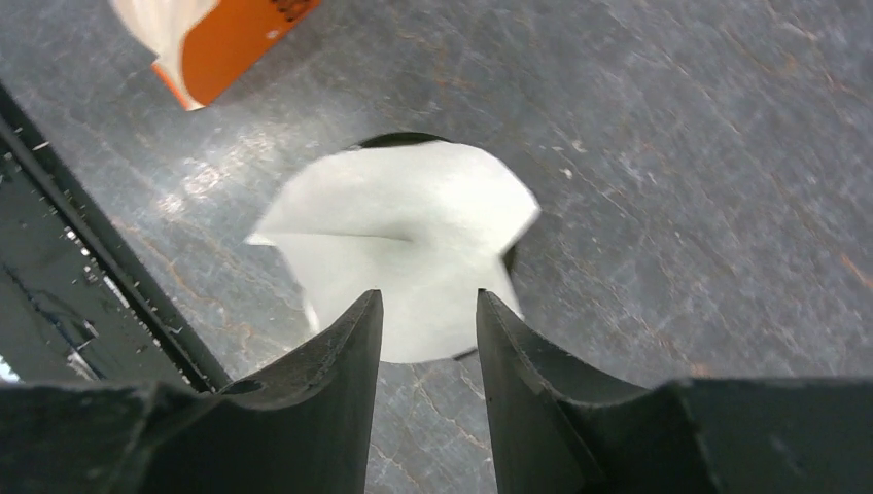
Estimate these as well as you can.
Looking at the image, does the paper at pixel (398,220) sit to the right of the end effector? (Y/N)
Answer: N
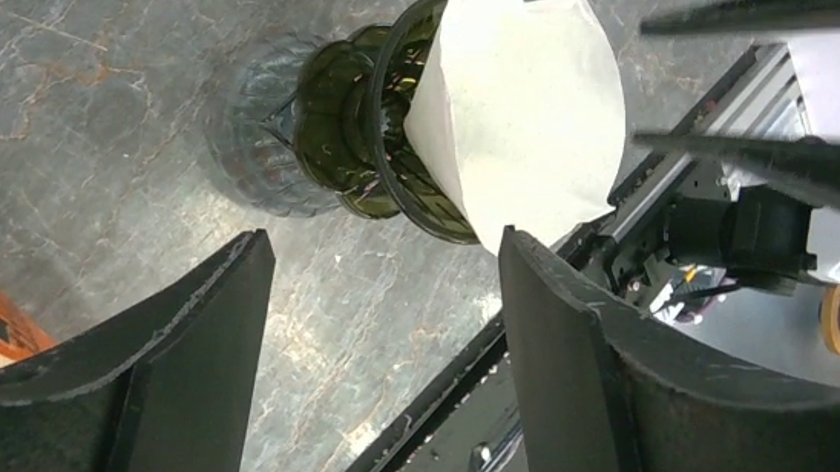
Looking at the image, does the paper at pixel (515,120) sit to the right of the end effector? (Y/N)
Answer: Y
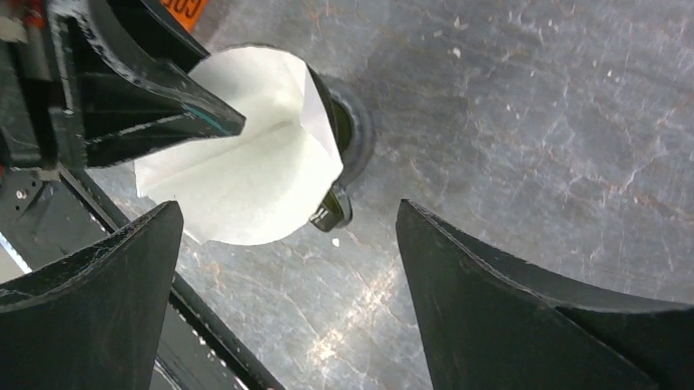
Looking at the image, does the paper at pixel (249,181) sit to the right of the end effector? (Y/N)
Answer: N
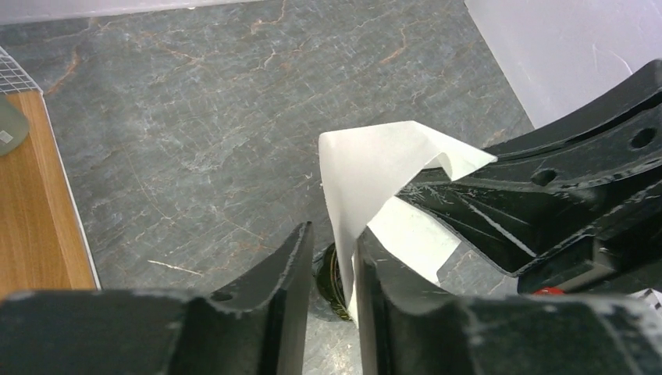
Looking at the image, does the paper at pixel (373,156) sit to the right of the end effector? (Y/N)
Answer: Y
